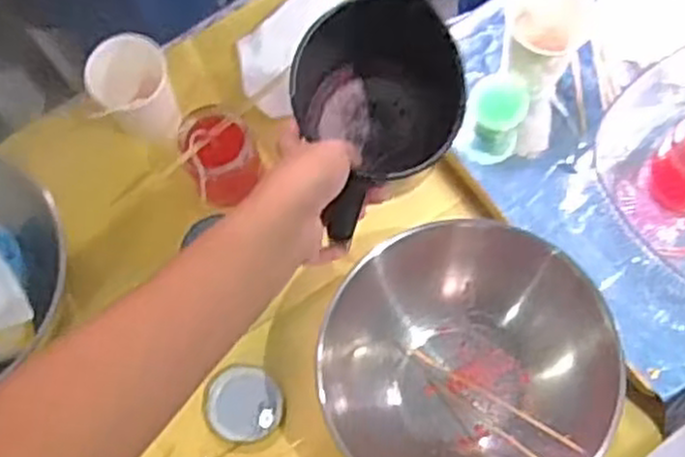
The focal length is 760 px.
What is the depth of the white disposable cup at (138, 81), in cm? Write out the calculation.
Endpoints: (138, 34), (138, 135)
Actual span ~ 9.7 cm
Apparent span = 135 - 34 = 101 px
Distance = focal length * actual span / apparent span = 760 * 9.7 / 101 = 73.0 cm
